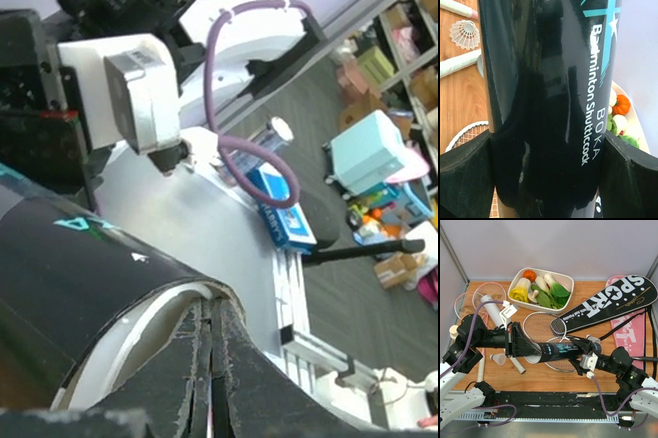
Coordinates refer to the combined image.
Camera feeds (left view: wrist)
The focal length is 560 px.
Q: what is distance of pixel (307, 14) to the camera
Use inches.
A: 22.8
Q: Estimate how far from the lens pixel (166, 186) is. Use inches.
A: 33.7
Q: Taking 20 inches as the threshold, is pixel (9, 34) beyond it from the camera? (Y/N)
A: N.
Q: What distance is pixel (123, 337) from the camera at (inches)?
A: 4.7
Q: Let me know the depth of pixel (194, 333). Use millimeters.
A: 112
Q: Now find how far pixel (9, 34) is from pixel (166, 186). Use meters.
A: 0.606
